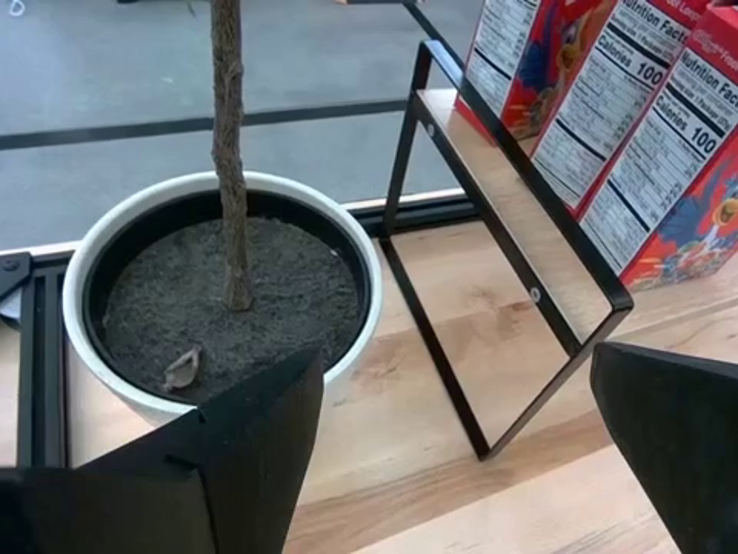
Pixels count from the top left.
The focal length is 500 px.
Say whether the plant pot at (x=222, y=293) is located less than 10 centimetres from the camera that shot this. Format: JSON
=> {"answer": false}
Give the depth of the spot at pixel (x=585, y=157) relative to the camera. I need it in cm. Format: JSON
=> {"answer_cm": 22.4}
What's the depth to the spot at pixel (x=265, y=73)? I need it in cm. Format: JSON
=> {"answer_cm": 204.5}
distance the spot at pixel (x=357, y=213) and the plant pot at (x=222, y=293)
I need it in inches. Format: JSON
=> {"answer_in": 8.1}
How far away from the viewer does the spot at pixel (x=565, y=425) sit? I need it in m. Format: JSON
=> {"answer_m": 0.349}
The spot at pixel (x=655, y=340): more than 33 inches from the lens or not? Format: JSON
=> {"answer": false}
